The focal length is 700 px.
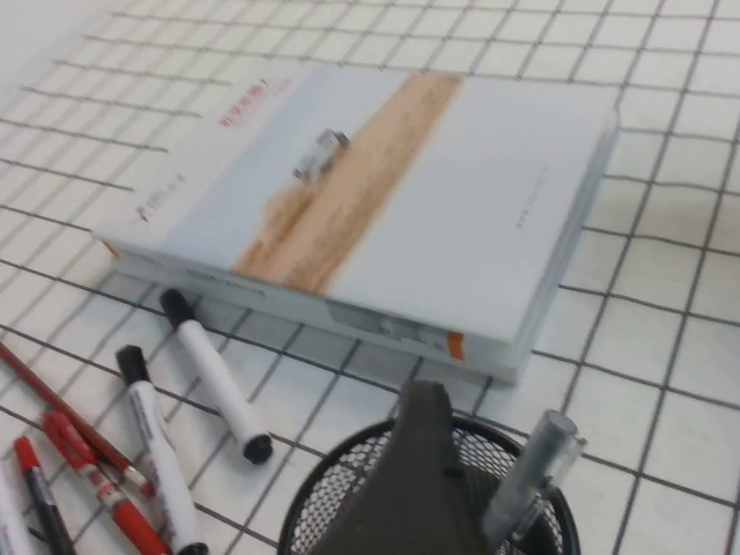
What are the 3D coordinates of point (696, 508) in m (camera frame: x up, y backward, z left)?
(-0.092, -0.295, -0.139)

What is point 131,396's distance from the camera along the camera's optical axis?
0.390 m

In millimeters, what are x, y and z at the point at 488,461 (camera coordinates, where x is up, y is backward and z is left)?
(-59, -237, -42)

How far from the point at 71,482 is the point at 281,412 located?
118 mm

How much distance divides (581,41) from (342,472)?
0.436 metres

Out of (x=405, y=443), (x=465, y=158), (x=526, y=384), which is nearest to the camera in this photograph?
(x=405, y=443)

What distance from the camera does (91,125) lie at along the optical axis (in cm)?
63.7

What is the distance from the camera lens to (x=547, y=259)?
36.0 centimetres

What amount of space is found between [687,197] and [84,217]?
1.389 ft

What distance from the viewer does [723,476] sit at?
30.1 cm

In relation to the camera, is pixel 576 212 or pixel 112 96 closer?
pixel 576 212

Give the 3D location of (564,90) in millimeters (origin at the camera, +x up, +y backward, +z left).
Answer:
(126, -452, -129)

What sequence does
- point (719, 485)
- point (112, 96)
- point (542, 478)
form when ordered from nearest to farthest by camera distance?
point (542, 478)
point (719, 485)
point (112, 96)

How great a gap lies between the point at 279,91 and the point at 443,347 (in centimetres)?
27.2

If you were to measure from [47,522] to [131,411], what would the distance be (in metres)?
0.072

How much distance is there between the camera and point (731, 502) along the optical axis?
0.961ft

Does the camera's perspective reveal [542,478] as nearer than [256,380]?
Yes

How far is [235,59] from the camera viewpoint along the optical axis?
26.00 inches

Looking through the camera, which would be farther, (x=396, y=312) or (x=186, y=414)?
(x=186, y=414)

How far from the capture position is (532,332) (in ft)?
1.173

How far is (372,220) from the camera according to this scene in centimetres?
41.0

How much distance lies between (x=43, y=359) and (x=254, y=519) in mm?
197

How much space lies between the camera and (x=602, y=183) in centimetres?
43.7
